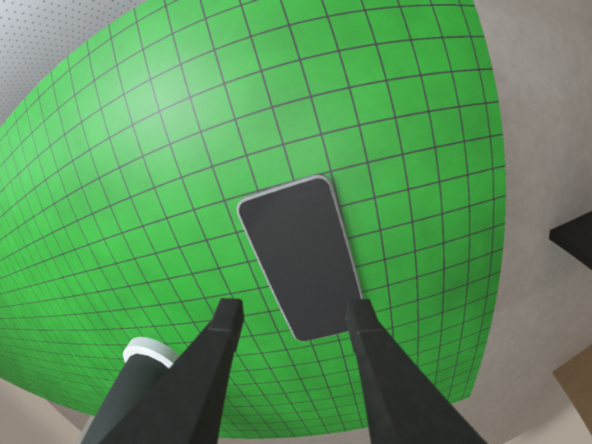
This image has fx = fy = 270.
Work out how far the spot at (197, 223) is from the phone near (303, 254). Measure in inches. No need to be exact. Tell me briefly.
Estimated: 4 inches.

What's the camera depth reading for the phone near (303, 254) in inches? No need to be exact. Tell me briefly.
Close to 9 inches.

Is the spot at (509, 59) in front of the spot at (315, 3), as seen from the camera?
no

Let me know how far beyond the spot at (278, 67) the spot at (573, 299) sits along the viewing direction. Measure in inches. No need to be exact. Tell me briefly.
39 inches, approximately.

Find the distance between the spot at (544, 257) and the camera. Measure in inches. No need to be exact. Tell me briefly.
Close to 41 inches.

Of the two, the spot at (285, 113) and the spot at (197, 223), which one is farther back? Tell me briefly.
Farther: the spot at (197, 223)

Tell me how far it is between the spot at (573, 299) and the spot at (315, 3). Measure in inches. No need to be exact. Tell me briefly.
Roughly 93 inches in a straight line.

